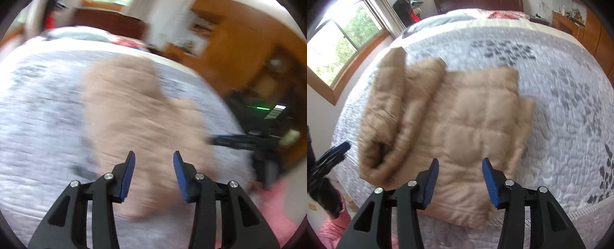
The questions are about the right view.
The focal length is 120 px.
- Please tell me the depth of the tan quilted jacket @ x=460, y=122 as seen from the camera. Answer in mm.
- ~165 millimeters
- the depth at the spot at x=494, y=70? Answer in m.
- ~0.173 meters
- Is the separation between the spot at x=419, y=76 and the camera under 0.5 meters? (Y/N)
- Y
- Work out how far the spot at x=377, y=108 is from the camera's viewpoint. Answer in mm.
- ~169 millimeters
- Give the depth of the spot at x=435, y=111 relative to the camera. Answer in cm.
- ~18.8 centimeters
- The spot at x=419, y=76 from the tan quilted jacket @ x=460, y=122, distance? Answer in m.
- ~0.122 meters
